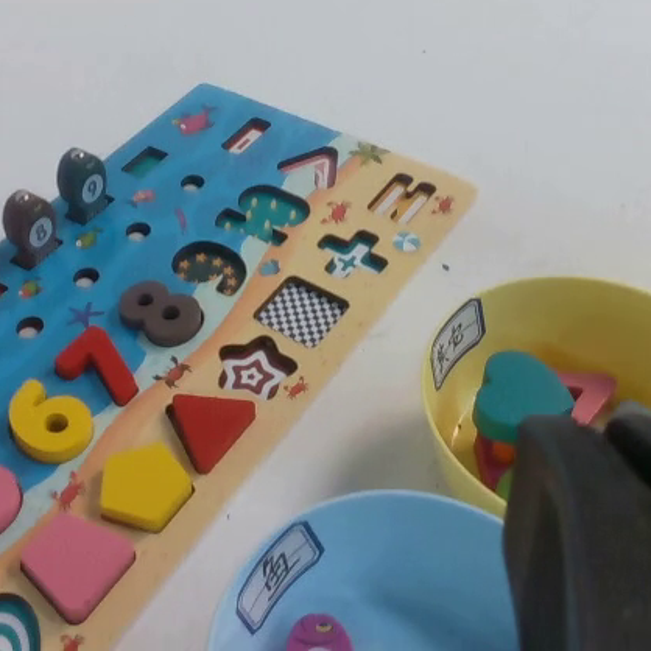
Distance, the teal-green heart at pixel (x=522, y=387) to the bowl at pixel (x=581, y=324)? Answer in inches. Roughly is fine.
2 inches
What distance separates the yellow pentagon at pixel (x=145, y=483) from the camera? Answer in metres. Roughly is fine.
0.36 metres
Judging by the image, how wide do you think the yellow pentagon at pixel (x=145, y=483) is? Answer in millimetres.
34 millimetres
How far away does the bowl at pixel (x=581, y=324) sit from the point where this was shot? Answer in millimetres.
381 millimetres
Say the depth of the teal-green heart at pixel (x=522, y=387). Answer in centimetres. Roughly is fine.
36 centimetres
